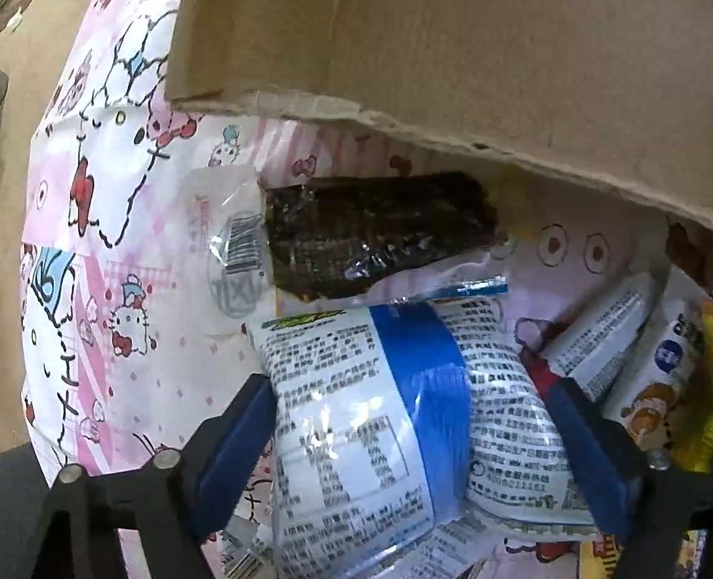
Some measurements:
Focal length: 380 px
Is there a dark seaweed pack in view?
Yep.
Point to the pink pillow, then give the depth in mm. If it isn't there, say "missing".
missing
